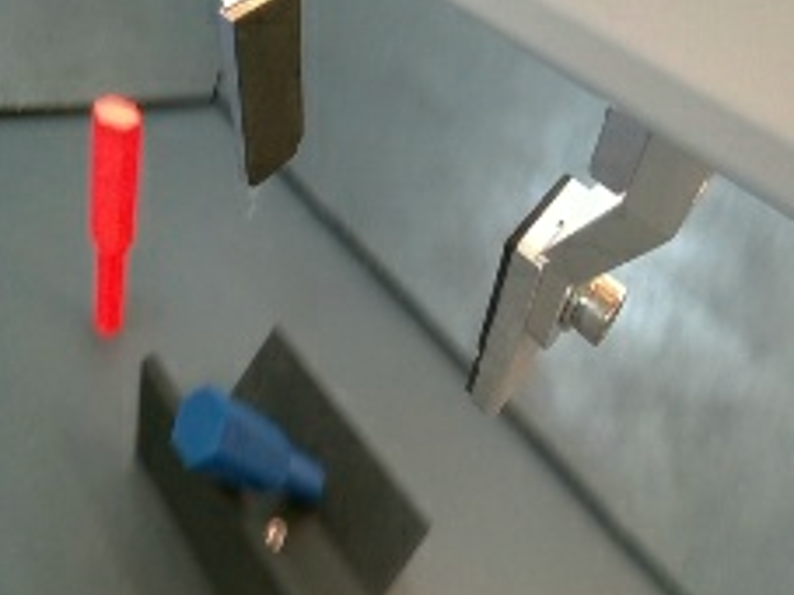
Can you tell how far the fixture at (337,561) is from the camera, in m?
about 0.269 meters
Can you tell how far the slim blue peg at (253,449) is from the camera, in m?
about 0.211 meters
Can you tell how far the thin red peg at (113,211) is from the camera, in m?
about 0.280 meters
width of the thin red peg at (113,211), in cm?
about 2.3 centimeters
